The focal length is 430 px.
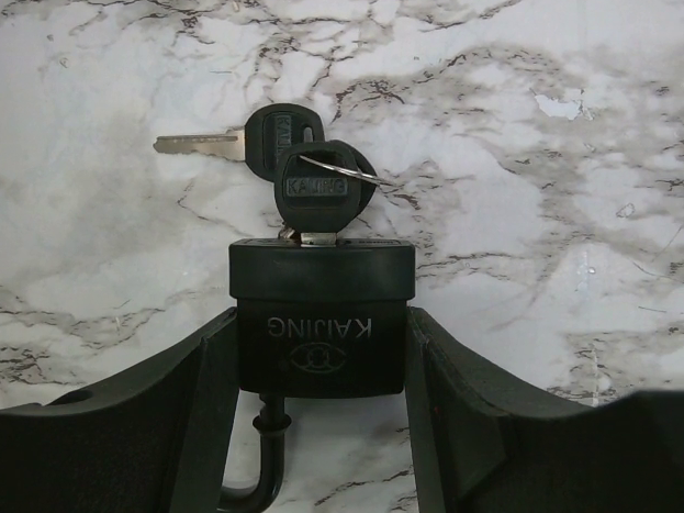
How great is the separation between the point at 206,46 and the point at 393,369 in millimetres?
133

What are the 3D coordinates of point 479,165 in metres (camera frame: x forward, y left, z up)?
(0.154, -0.049, 0.033)

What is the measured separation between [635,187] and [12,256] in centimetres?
23.1

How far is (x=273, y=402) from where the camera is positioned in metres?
0.14

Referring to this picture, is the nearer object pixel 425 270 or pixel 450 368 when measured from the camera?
pixel 450 368

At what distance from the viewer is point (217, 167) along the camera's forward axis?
15.9cm

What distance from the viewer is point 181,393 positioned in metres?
0.09

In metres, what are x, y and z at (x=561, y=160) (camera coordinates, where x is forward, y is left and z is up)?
(0.152, -0.078, 0.034)

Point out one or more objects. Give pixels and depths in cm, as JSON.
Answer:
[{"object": "shackle", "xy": [272, 461], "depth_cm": 14.6}, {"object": "black-headed key", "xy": [324, 189], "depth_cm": 13.3}, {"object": "black padlock", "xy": [322, 319], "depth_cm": 12.8}]

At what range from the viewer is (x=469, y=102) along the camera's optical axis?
15.4cm

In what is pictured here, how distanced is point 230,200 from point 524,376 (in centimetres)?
12.4

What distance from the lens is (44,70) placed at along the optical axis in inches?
6.42

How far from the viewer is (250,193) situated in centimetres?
15.8

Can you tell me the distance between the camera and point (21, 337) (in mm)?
163

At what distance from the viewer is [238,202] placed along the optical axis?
6.24 inches

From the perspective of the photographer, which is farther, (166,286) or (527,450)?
(166,286)

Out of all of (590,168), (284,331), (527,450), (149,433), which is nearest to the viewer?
(527,450)

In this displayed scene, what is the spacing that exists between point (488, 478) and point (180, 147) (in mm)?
147
